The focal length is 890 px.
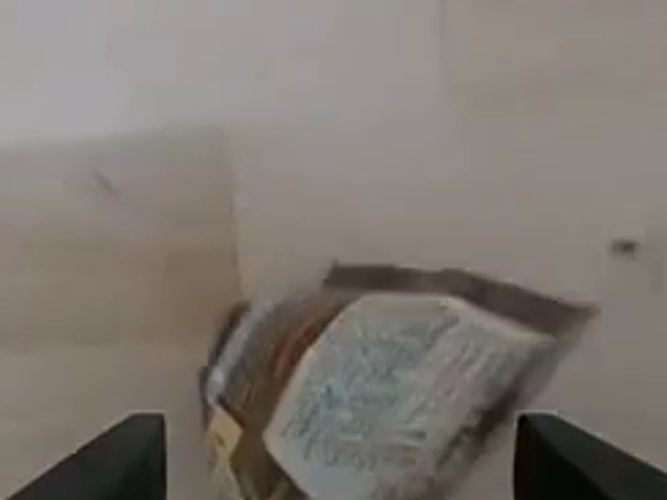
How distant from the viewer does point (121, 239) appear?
20.2 cm

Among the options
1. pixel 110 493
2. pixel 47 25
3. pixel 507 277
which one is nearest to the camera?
pixel 110 493

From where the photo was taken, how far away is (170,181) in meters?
0.202

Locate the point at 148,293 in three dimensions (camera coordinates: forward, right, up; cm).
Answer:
(20.3, -4.3, -1.0)

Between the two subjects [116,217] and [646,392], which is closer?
[116,217]

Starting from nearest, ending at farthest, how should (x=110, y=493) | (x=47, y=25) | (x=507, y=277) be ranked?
(x=110, y=493), (x=47, y=25), (x=507, y=277)

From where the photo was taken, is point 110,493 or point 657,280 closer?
point 110,493

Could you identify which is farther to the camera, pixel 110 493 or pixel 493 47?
pixel 493 47

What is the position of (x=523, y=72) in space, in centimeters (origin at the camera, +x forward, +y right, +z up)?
(21.2, 4.3, 4.1)

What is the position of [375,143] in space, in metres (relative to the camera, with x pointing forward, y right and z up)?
(0.208, 0.009, 0.024)

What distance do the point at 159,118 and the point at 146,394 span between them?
0.064 metres

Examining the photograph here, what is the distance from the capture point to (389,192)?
0.210 m

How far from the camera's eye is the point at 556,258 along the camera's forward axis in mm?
217

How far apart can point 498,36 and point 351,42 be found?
3.4 centimetres

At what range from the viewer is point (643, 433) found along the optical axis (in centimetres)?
22.4

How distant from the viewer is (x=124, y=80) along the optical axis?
199 mm

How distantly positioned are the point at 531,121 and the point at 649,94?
0.095 feet

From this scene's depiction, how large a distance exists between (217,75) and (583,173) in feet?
0.292

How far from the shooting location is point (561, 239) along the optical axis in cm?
21.7

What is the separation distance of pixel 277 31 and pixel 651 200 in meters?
0.098

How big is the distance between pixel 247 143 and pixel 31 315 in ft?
0.210

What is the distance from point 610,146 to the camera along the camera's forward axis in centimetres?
21.6

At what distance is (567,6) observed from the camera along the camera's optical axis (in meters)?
0.212
